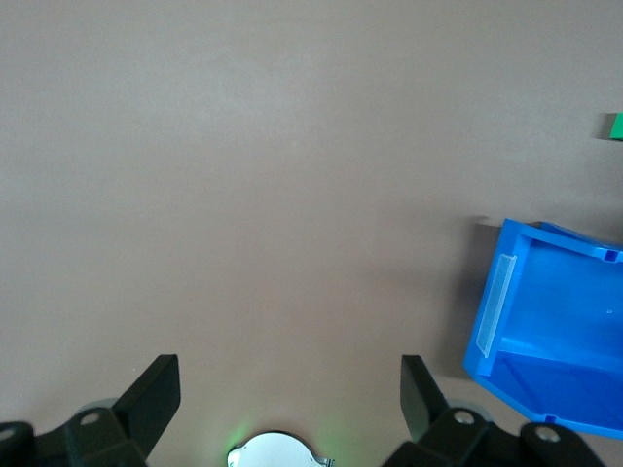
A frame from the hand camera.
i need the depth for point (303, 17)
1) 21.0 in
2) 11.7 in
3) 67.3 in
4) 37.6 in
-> 1) 21.0 in
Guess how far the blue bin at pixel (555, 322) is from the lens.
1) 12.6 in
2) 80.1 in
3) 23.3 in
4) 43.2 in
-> 3) 23.3 in
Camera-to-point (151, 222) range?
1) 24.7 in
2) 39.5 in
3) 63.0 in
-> 1) 24.7 in
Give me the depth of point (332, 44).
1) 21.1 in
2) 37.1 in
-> 1) 21.1 in
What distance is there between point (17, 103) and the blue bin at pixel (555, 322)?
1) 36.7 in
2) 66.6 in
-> 1) 36.7 in
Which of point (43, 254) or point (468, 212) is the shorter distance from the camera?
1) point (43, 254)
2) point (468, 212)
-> 2) point (468, 212)
